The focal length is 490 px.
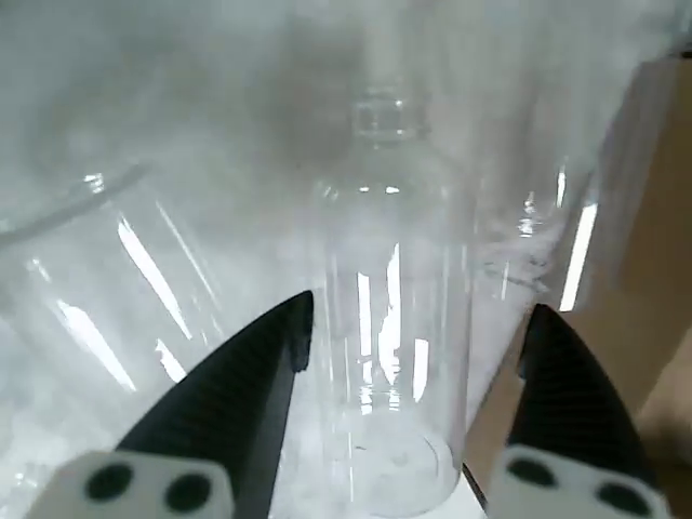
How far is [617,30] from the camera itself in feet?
0.443

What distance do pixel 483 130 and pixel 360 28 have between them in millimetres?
45

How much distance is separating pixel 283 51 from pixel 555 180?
88 mm

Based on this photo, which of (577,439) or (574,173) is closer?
(577,439)

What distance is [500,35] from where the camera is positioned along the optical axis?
13.0 cm

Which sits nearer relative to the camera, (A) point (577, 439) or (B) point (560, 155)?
(A) point (577, 439)

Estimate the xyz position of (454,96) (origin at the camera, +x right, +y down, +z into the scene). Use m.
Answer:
(0.027, -0.045, 0.135)

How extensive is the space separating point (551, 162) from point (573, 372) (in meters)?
0.070

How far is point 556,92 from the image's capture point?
13.9 cm

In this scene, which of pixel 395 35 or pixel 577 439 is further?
pixel 395 35

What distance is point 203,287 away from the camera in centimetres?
15.2

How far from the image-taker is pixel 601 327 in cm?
16.5

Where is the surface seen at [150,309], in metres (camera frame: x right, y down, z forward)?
(-0.065, 0.016, 0.153)

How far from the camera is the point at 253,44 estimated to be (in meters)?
0.122

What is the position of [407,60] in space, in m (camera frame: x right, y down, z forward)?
(0.013, -0.053, 0.129)

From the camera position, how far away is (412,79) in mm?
132

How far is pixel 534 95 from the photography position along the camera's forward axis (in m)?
0.139

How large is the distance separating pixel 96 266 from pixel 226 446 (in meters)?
0.085

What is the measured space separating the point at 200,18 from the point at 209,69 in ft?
0.038

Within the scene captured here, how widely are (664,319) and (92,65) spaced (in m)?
0.183

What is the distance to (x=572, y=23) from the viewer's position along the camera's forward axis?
0.432 ft
